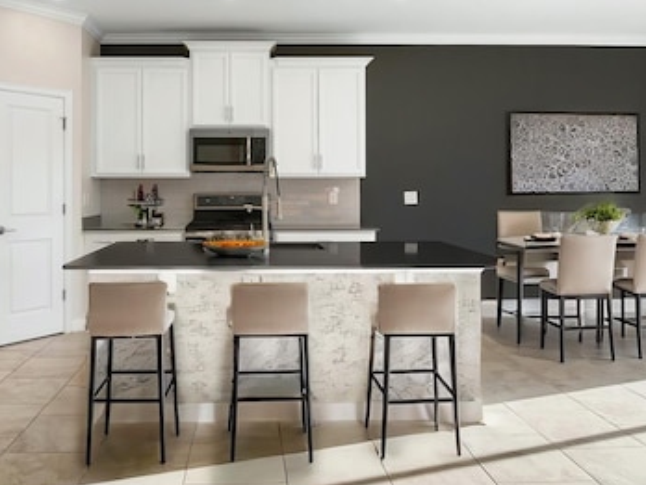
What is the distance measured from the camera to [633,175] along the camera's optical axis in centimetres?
648

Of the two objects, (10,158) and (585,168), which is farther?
(585,168)

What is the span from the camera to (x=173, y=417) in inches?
129

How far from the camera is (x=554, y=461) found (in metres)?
3.06

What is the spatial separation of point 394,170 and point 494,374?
242 centimetres

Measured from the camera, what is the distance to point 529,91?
6276 mm

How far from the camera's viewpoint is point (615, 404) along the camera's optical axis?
3908 mm

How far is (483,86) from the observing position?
6.20 m

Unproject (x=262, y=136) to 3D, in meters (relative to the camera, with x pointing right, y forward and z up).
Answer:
(-0.57, 5.54, 0.99)

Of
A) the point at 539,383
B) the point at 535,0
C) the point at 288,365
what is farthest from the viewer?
the point at 535,0

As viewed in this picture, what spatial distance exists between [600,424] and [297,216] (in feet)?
10.6

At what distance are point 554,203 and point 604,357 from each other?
1.93 m

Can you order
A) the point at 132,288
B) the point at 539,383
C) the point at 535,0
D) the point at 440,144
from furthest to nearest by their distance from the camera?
the point at 440,144 → the point at 535,0 → the point at 539,383 → the point at 132,288

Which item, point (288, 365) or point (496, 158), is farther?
point (496, 158)

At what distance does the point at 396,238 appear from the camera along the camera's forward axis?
618 centimetres

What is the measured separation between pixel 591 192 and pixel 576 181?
0.19 metres

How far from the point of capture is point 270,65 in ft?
18.1

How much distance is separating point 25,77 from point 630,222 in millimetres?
5866

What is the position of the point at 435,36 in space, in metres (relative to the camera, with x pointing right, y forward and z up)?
(1.09, 6.00, 2.04)

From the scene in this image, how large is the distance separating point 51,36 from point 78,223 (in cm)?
162

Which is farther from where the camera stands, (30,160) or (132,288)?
(30,160)

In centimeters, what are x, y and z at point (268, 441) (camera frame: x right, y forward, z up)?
(-29, 312, -98)

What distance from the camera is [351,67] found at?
566 cm
